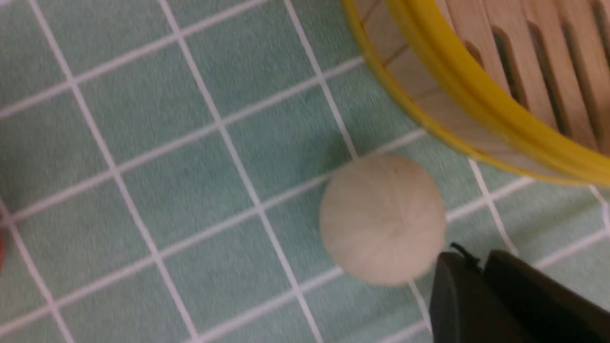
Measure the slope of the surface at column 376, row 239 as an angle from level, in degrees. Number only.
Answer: 23
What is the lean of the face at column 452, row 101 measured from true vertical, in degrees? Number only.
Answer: 4
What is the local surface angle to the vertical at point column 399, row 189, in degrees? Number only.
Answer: 61
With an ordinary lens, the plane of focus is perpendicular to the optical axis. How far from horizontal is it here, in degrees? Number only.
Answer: 5
